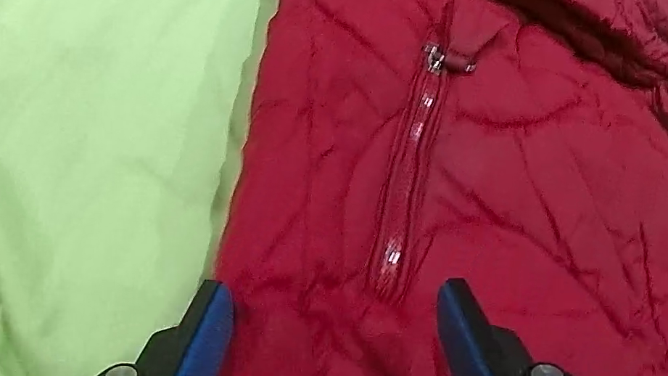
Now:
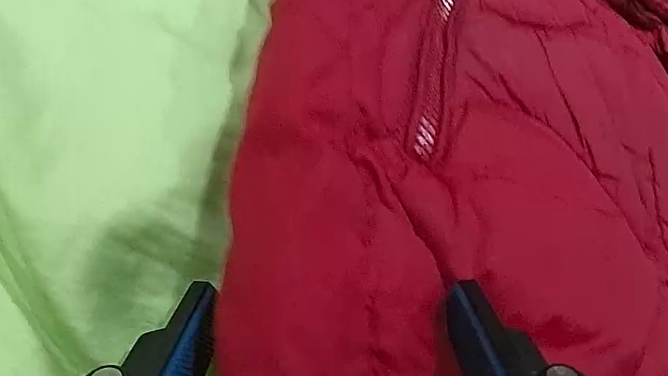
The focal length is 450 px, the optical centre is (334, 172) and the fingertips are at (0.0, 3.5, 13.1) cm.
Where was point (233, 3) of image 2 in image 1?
[214, 138]
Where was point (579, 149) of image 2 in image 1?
[556, 250]
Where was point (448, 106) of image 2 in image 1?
[413, 236]
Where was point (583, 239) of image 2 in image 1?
[550, 349]
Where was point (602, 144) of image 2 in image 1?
[582, 238]
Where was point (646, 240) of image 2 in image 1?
[632, 326]
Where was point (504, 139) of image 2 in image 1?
[471, 259]
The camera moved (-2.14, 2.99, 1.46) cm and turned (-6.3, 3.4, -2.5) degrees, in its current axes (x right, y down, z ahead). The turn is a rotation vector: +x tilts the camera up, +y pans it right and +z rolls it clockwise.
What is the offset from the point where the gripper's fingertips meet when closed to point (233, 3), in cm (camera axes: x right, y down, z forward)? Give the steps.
In image 1: (214, 138)
Lens distortion: too large to triangulate
Depth ≈ 16.9 cm
Right of the camera ≈ -4.1 cm
Down from the camera ≈ -6.8 cm
Offset = (right, down, depth) - fingertips = (-4.1, -6.8, 16.9) - (0.0, 3.5, 13.1) = (-4.1, -10.3, 3.8) cm
Between the fingers? no
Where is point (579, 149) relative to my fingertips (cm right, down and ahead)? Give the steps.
In image 1: (556, 250)
Lens distortion: too large to triangulate
Depth ≈ 18.5 cm
Right of the camera ≈ 11.3 cm
Down from the camera ≈ -1.1 cm
Offset = (right, down, depth) - fingertips = (11.3, -1.1, 18.5) - (0.0, 3.5, 13.1) = (11.3, -4.6, 5.4) cm
Between the fingers? no
